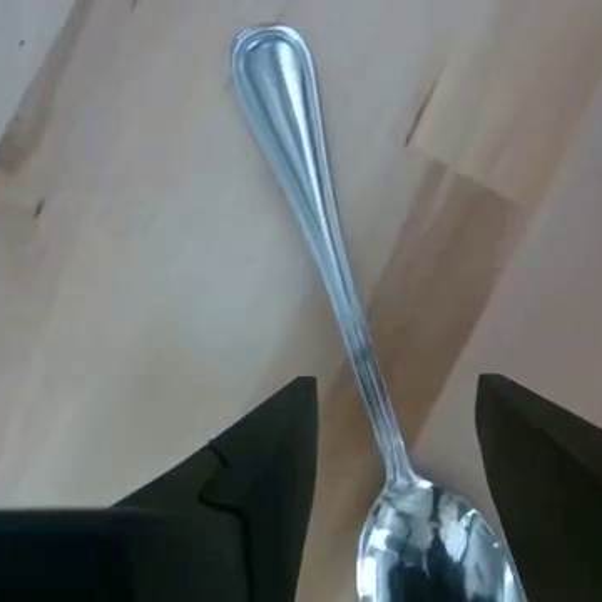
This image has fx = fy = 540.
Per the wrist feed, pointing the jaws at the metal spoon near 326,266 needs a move up.
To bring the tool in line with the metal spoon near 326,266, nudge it left.
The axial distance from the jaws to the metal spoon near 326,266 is 0.040 meters.
